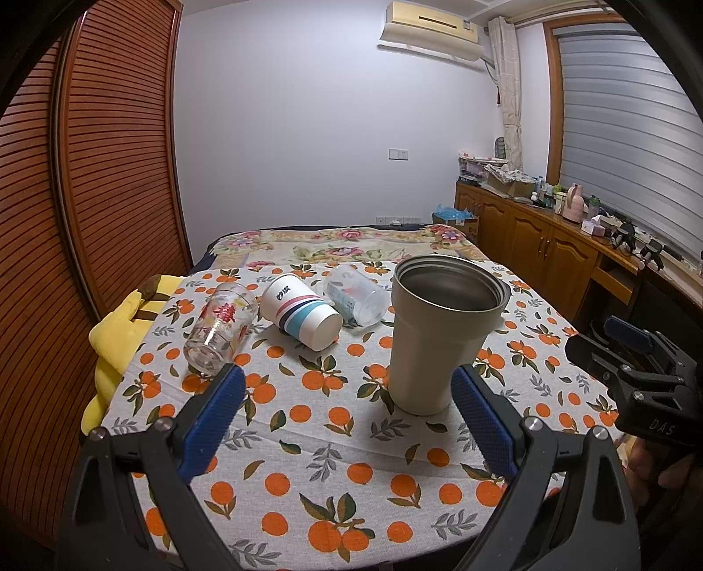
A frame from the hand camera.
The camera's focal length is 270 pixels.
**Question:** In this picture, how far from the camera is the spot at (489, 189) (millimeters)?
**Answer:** 1788

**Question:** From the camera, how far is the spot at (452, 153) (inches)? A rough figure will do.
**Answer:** 82

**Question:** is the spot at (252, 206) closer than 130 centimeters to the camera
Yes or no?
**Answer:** No.

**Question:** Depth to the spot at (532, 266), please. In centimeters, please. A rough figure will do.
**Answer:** 143

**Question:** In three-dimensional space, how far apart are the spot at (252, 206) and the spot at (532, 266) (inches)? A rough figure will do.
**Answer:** 85

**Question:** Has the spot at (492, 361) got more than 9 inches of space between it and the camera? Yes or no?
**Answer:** Yes.

